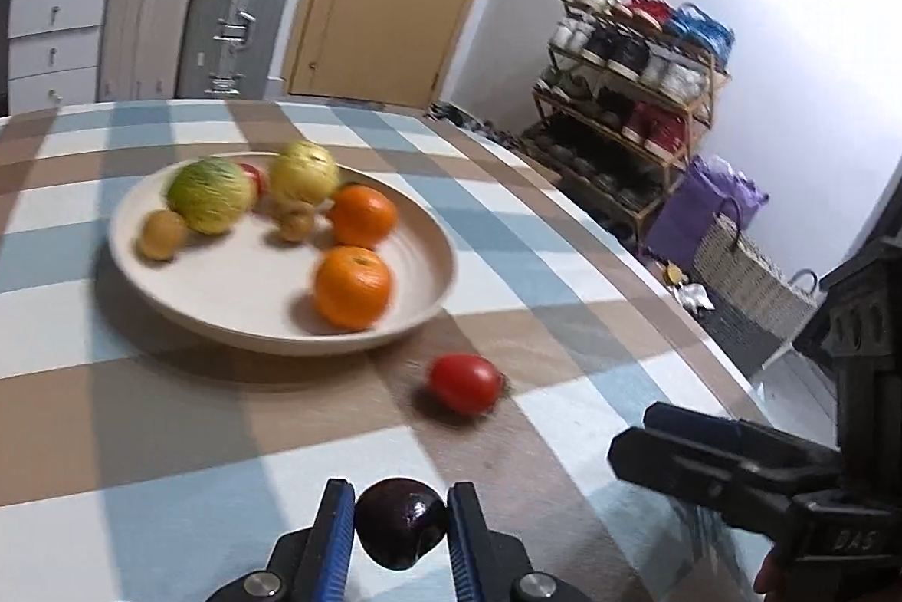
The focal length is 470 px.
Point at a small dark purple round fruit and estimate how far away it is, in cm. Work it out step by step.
Location: (398, 523)
Edges: (364, 549), (434, 490)
Size in the image = √((434 - 364)² + (549 - 490)²) = 92 px
Physical size ≈ 2.5 cm
Depth = focal length · physical size / size in the image = 470 · 2.5 / 92 = 12.8 cm
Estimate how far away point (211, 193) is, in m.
0.229
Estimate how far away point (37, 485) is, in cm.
13.4
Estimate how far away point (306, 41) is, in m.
1.859
